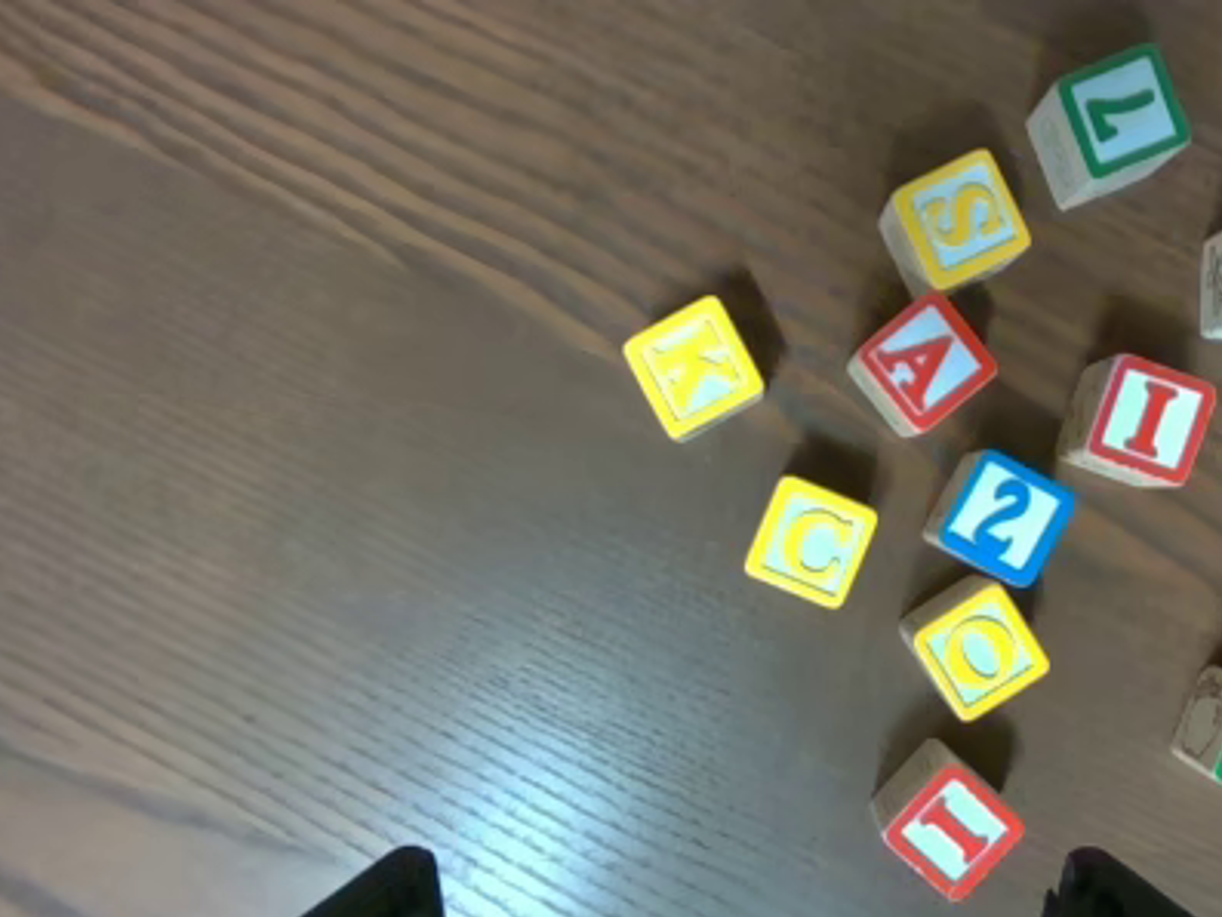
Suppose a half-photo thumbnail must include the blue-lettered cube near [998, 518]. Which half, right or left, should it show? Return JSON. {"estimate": "right"}
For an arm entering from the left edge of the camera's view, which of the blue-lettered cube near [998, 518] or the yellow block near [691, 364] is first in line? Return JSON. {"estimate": "the yellow block"}
